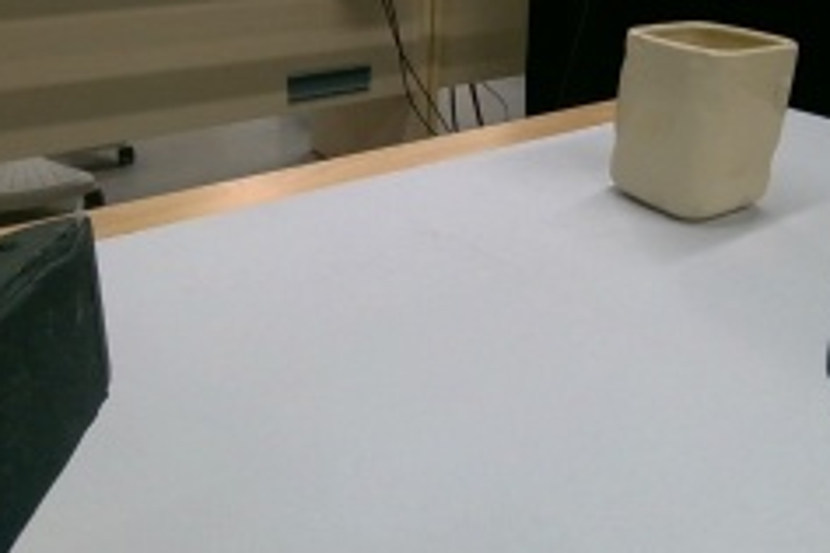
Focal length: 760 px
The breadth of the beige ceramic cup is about 96 mm.
